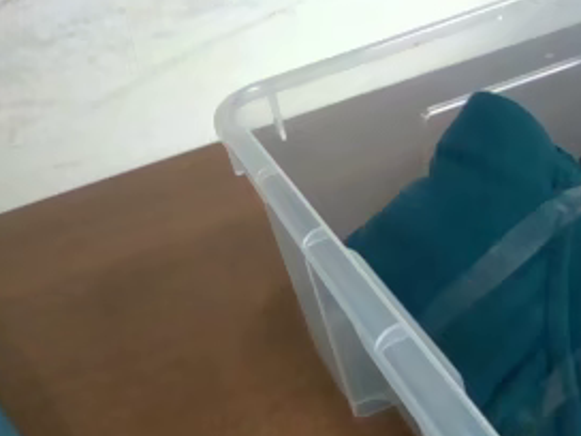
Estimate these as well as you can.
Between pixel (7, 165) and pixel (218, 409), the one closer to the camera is pixel (218, 409).
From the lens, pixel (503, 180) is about 29.6 cm away.
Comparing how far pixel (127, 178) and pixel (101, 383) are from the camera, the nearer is pixel (101, 383).
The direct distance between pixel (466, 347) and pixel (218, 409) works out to 13.5 cm.
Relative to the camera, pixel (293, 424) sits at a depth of 32.1 cm.
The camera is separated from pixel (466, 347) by 26.1 cm.
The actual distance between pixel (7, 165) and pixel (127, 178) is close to 10.5 cm.
